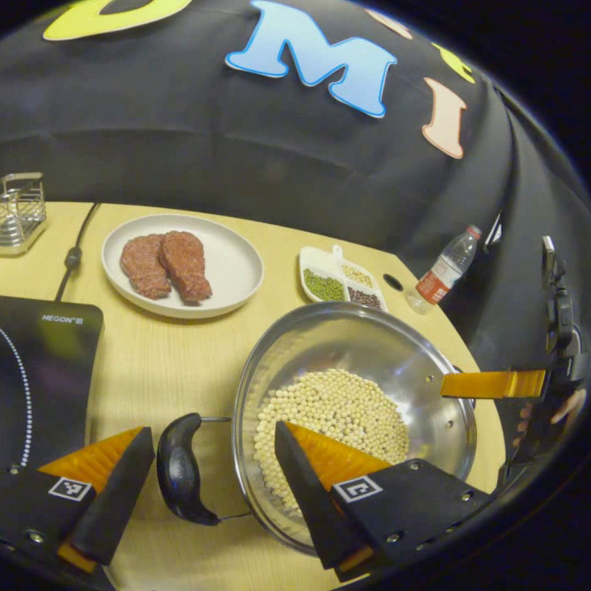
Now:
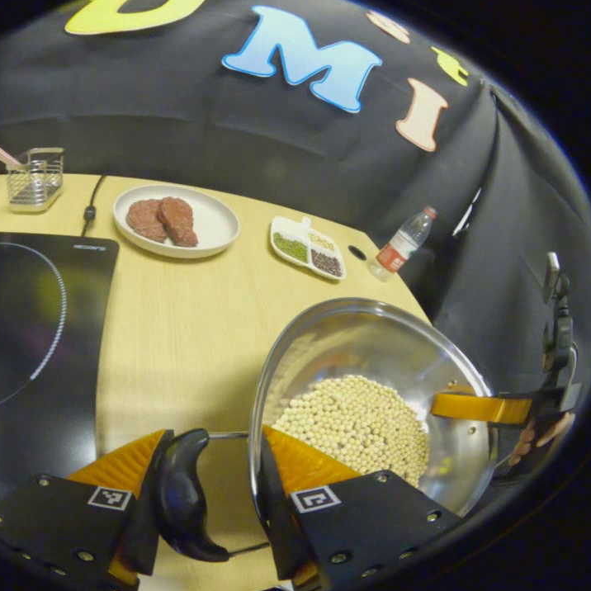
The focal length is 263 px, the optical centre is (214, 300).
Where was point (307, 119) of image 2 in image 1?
[328, 126]
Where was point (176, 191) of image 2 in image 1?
[182, 221]
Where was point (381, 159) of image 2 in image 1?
[410, 170]
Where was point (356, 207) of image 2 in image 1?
[386, 227]
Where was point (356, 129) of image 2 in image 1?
[382, 136]
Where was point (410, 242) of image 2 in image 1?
[454, 268]
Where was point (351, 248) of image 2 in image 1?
[386, 277]
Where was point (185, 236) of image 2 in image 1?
[194, 287]
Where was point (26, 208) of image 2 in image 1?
[2, 250]
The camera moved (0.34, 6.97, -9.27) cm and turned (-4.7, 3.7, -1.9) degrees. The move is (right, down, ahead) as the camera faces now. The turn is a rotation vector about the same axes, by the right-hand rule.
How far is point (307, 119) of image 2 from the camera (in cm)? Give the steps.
Match in image 1: (328, 126)
Lens distortion: too large to triangulate
Depth ≈ 49.4 cm
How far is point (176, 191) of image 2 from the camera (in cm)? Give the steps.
Match in image 1: (182, 221)
Lens distortion: too large to triangulate
Depth ≈ 50.9 cm
